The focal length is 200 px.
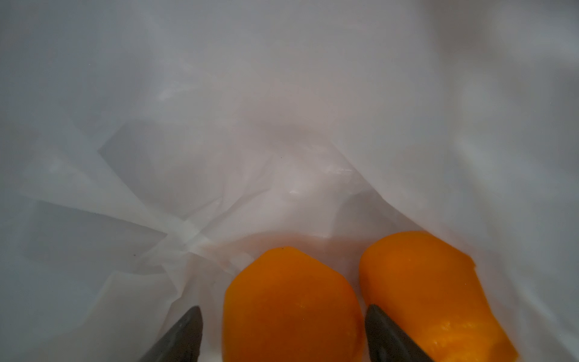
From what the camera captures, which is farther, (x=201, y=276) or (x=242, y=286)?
(x=201, y=276)

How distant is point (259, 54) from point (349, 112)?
0.301 feet

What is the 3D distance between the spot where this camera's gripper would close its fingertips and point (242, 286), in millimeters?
22

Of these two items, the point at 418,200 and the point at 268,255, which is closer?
the point at 268,255

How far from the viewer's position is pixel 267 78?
0.173 metres

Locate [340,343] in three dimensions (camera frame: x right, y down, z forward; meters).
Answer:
(0.025, 0.059, 0.088)

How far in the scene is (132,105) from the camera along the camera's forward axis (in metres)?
0.165

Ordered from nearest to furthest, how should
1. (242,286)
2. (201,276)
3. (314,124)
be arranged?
1. (242,286)
2. (201,276)
3. (314,124)

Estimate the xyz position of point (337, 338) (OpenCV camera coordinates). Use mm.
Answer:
(24, 57, 88)

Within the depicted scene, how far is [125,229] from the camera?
146mm

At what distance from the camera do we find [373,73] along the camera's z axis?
17.8cm

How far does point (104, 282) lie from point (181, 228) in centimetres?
6.0

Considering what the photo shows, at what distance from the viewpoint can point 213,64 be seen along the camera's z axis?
17.4 cm

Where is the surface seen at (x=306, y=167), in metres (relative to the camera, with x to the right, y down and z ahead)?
(0.019, -0.022, 0.159)

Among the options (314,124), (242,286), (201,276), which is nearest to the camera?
(242,286)

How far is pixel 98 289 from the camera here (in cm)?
13.8

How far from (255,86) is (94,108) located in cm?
13.0

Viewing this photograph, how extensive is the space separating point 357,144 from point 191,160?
13.2 centimetres

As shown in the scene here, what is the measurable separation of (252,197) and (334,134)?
0.082 metres

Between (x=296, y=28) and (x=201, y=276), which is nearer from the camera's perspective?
(x=201, y=276)

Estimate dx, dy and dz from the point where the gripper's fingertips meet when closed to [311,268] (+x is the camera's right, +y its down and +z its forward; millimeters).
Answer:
(15, -19, 6)

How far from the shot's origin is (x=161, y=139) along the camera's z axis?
6.29 inches

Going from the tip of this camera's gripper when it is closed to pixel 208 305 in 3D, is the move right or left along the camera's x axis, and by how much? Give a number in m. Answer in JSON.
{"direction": "left", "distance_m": 0.049}

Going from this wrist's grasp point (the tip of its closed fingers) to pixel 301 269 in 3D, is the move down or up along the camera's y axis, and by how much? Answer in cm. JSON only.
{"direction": "up", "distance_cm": 1.9}

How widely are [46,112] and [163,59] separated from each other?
0.098 meters

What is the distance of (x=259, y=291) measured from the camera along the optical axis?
9.3cm

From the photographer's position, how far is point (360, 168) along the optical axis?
16.1 cm
